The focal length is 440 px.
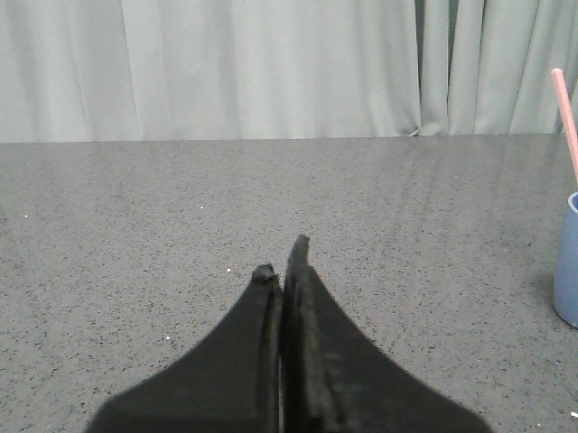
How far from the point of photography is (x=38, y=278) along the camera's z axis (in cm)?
45.0

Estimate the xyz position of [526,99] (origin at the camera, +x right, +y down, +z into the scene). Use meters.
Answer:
(0.449, -0.183, 0.846)

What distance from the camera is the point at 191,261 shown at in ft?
1.561

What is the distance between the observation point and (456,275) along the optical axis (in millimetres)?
453

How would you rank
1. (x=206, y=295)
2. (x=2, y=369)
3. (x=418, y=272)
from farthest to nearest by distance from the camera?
(x=418, y=272) > (x=206, y=295) > (x=2, y=369)

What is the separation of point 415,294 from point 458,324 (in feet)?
0.159

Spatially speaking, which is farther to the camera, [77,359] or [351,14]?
[351,14]

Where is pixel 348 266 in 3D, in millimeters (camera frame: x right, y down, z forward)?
(61, 74, 466)

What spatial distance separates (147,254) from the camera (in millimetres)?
488

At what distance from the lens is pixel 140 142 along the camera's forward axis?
2.705 feet

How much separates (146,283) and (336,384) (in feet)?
1.340

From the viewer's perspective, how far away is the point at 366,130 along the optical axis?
0.855m

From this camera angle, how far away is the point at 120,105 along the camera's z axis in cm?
80.1

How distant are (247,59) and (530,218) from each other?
51.7 centimetres

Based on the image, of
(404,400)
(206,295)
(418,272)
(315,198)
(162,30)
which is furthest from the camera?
(162,30)

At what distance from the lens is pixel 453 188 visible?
25.36 inches

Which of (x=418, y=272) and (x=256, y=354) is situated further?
(x=418, y=272)

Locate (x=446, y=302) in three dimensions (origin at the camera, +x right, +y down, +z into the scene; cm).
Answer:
(14.6, 9.9, 41.4)

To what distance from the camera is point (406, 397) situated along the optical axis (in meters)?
0.064

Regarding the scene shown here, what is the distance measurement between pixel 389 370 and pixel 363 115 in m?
0.801

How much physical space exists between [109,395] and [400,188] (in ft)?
1.503

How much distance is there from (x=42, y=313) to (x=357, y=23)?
638 millimetres
